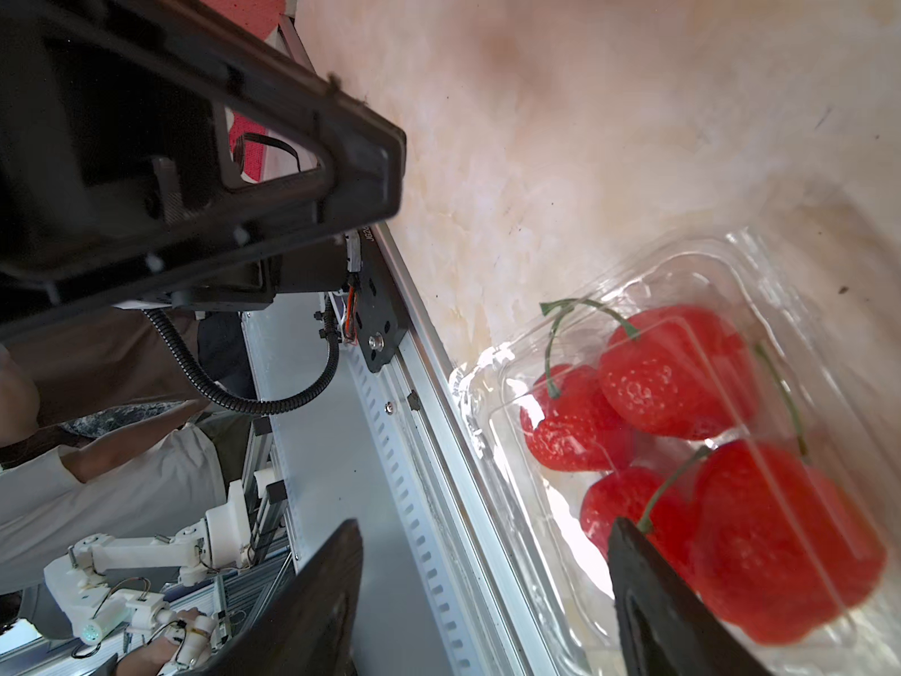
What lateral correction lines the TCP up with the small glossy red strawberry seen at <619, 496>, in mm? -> right 45 millimetres
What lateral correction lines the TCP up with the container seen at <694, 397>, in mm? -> right 60 millimetres
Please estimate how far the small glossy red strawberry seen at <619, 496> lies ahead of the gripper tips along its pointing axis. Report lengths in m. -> 0.025 metres
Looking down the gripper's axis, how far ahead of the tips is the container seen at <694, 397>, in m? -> 0.026 metres
